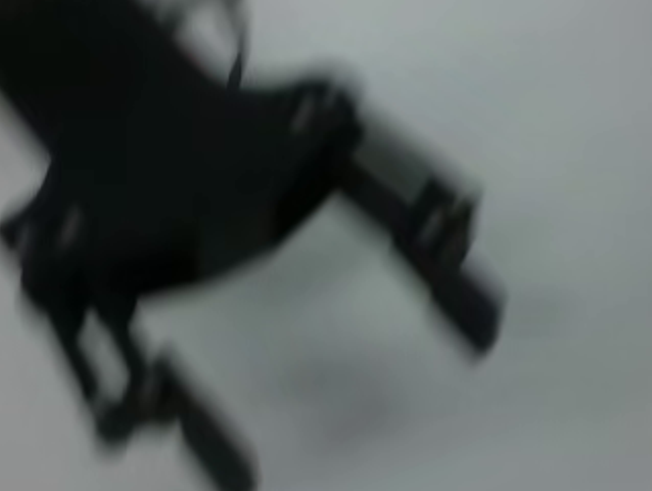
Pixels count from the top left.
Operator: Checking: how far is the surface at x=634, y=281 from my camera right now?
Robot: About 37.3 cm.
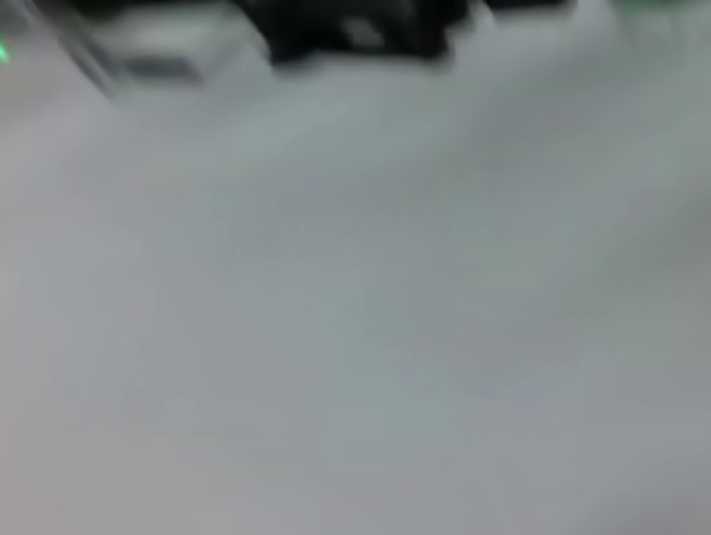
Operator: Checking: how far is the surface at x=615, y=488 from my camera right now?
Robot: About 32.2 cm.
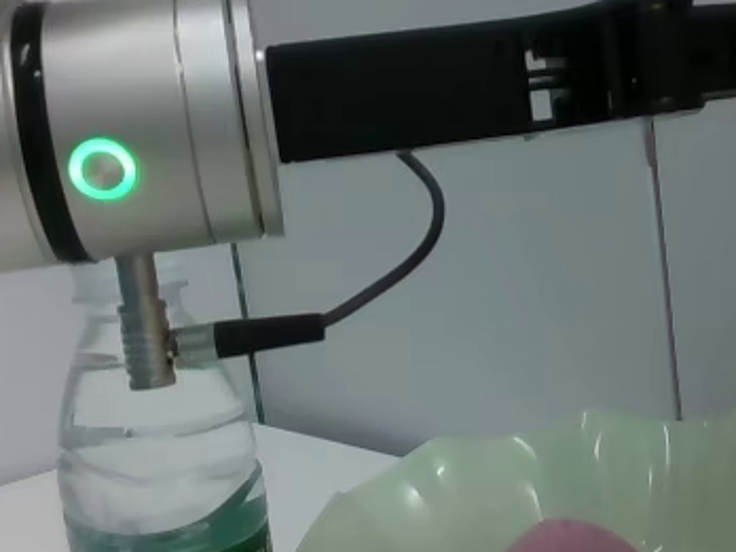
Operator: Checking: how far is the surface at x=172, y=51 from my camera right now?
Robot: About 28.0 cm.
